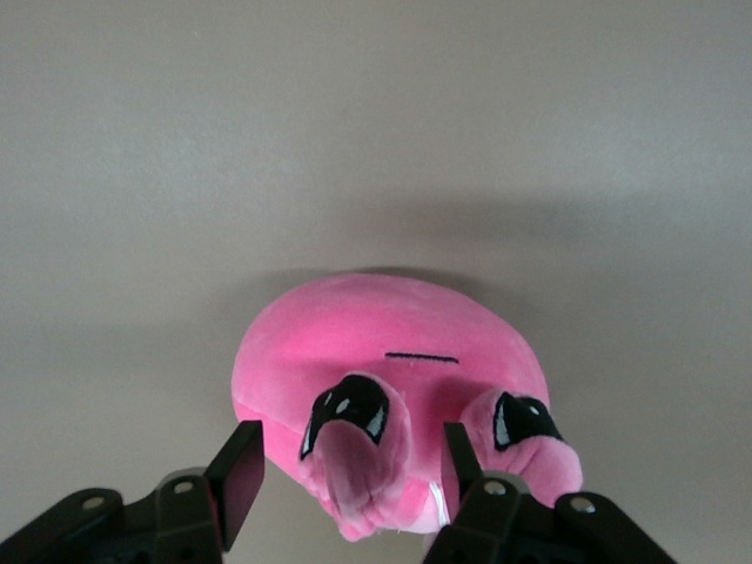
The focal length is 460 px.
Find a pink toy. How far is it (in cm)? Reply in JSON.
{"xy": [364, 408], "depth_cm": 17.3}
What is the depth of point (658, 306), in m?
0.35
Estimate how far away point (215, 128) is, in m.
0.31
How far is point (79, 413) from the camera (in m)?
0.35
